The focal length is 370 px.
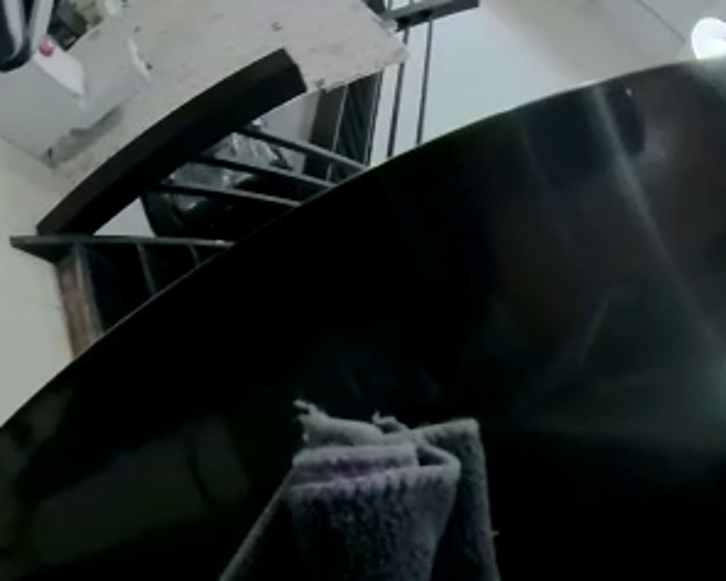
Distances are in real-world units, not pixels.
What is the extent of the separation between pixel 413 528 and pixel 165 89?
7.349 feet

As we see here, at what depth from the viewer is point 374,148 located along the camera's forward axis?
2.882 m

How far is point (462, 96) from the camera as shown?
121.53 inches

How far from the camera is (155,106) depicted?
169.9 cm

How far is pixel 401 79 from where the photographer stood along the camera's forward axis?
2.847m

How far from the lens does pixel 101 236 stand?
4.874 feet

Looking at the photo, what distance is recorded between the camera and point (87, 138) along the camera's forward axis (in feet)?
5.640

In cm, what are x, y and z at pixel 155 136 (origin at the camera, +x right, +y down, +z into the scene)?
(-79.5, -63.6, 135.2)

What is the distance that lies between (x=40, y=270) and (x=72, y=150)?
2.692ft

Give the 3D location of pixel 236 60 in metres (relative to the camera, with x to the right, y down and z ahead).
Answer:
(-0.609, -1.165, 1.727)

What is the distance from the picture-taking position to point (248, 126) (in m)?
1.526

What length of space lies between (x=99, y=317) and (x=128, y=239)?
0.430 metres

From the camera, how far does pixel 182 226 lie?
8.165 ft

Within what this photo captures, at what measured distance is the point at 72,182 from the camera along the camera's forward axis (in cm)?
162.9

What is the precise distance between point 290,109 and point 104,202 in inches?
81.83

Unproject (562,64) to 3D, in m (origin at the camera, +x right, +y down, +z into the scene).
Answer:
(1.886, -2.302, 3.243)
